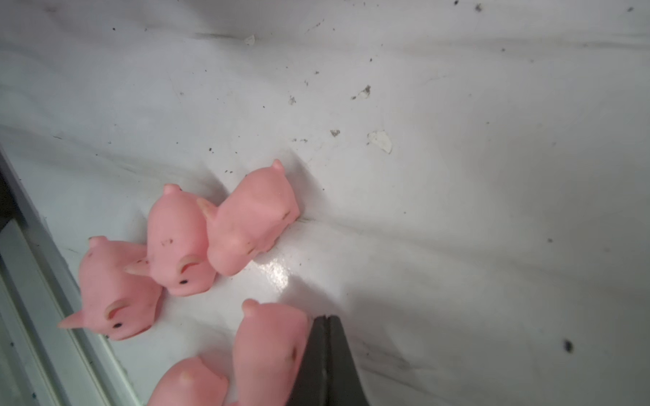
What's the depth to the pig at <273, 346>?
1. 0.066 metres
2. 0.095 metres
2. 0.095 metres
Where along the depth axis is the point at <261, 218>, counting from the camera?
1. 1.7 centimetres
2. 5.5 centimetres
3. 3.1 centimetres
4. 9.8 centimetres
4. 9.8 centimetres
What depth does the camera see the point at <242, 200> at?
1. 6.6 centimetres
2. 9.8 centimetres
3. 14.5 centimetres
2. 9.8 centimetres
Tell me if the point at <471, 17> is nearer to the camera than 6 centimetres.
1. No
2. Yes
1. No
